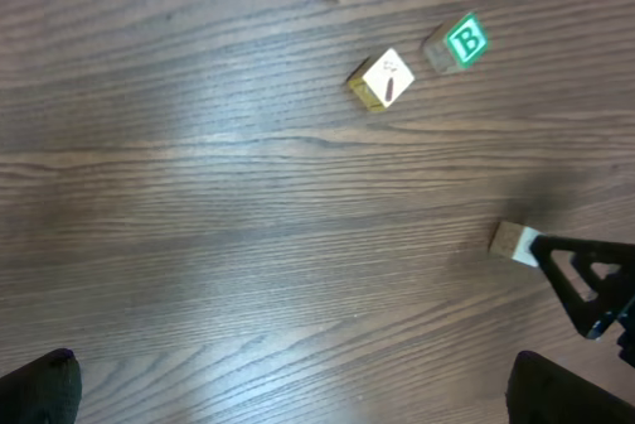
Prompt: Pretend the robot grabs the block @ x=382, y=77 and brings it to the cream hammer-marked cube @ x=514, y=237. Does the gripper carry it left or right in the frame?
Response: right

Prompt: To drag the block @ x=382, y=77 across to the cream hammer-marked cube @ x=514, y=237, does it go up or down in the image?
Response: down

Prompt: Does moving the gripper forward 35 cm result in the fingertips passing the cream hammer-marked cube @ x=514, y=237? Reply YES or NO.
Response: YES

